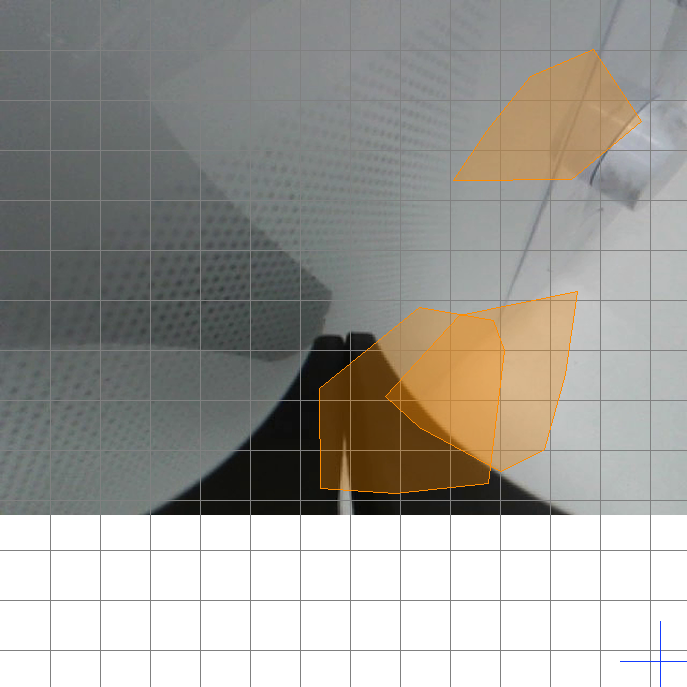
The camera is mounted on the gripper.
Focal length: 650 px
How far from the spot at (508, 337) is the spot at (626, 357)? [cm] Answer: I get 5.1 cm.
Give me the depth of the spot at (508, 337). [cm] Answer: The camera is 29.8 cm from the spot at (508, 337).
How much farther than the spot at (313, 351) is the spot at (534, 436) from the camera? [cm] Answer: Roughly 15.9 cm.
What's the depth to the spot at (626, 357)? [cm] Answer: Somewhere near 28.8 cm.
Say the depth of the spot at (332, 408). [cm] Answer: 9.1 cm.
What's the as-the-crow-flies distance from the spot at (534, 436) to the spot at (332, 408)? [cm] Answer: About 20.3 cm apart.
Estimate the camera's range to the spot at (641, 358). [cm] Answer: It's 28.8 cm away.
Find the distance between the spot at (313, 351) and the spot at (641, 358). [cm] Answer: approx 22.4 cm
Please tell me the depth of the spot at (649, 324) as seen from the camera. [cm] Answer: 29.7 cm, roughly.
